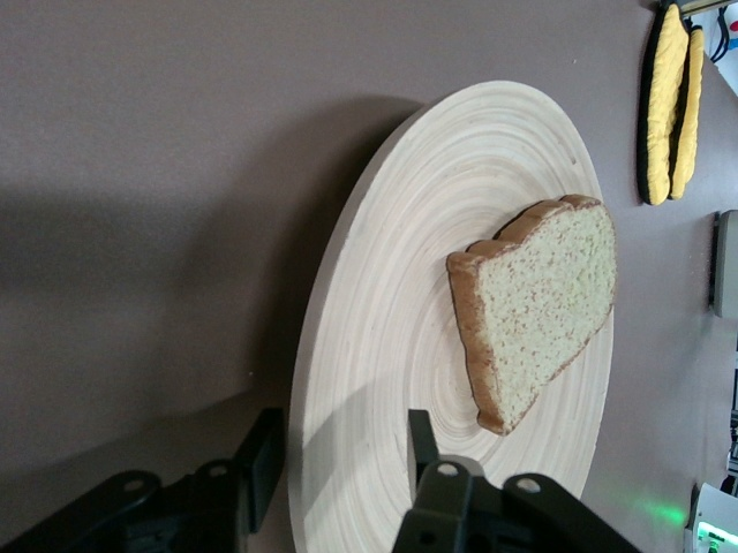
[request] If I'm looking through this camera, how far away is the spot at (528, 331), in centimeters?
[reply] ~26.6 centimeters
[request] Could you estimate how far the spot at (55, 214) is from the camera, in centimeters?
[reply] ~12.5 centimeters
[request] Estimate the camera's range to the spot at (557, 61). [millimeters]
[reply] ~357 millimeters
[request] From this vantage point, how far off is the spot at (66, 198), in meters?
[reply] ~0.127 meters
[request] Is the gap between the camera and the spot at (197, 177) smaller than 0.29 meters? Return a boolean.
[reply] True
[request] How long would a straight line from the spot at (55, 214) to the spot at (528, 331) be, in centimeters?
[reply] ~23.6 centimeters
